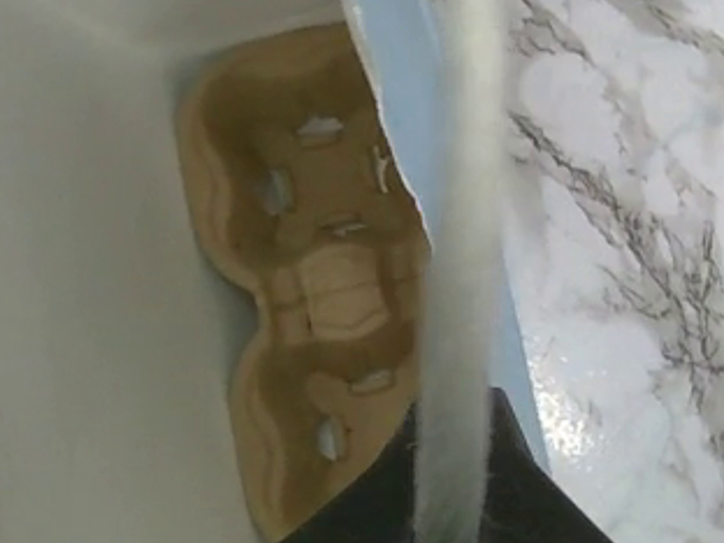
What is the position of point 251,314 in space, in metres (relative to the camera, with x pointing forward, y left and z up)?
(0.388, 0.044, -0.018)

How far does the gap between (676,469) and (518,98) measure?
0.207m

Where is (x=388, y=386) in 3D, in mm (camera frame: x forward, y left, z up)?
(368, -11, -46)

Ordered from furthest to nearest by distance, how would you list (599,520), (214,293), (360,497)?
(599,520) > (214,293) > (360,497)

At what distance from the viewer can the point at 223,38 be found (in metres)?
0.373

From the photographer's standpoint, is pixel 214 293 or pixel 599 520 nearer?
pixel 214 293

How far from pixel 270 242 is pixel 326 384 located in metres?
0.061

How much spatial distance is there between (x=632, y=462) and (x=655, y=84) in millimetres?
196

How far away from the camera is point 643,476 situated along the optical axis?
1.478 feet

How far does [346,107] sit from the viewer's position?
0.372m

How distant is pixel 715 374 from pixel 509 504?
0.397 meters

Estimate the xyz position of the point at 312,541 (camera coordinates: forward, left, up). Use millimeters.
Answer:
(86, 4, -25)

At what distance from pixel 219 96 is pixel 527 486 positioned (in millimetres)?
292

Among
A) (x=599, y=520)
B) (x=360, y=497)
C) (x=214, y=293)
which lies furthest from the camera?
(x=599, y=520)

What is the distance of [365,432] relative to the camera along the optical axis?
1.202 ft

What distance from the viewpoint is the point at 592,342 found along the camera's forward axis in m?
0.453

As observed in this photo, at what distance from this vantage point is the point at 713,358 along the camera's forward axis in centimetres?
45.2

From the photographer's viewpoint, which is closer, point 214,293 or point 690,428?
point 214,293

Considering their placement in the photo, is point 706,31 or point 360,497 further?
point 706,31

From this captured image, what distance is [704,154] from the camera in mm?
456

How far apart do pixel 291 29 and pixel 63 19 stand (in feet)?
0.308

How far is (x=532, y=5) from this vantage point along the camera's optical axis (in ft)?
1.503

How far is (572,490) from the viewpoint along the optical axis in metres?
0.450
